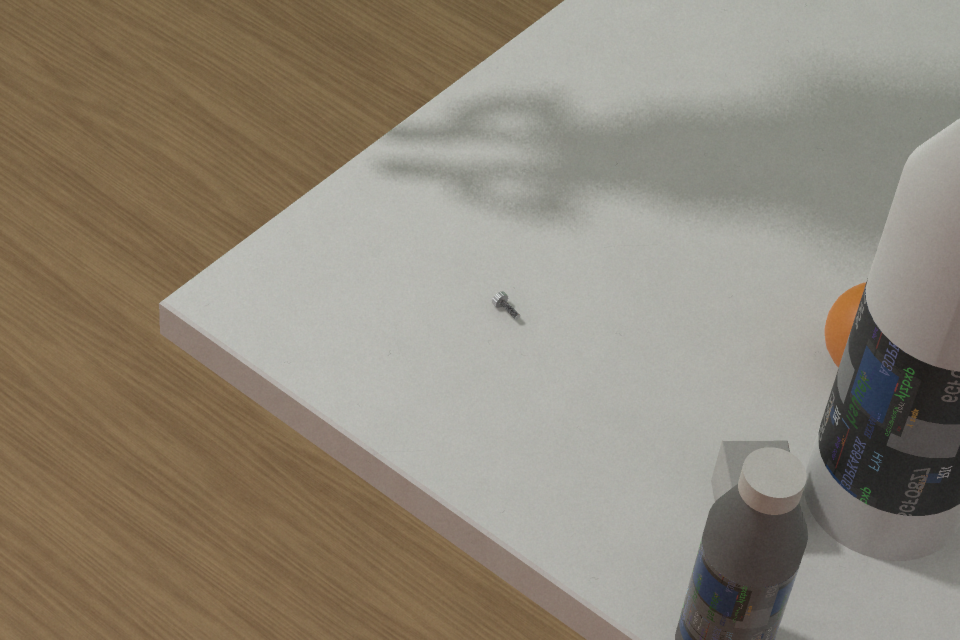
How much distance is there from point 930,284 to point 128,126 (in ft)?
4.96

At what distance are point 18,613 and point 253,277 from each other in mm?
804

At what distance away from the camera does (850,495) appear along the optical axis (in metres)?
1.14

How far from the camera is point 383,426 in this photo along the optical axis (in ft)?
3.90

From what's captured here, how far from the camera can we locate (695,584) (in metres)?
1.06

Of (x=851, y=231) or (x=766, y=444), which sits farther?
(x=851, y=231)

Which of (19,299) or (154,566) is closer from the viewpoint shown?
(154,566)

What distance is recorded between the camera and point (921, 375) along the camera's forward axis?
1.05m

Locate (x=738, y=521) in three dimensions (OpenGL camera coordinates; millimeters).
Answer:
(122, -95, -1017)

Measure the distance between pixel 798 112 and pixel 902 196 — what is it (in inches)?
15.35

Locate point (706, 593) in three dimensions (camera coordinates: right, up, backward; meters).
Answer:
(0.111, -0.134, -1.053)

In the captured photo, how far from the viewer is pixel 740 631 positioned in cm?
105.9

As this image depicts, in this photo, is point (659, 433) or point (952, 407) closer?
point (952, 407)

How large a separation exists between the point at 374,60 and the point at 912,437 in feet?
4.92

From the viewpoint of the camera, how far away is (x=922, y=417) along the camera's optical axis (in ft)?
3.51

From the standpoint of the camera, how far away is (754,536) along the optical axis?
101.5cm

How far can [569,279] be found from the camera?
127.6 centimetres
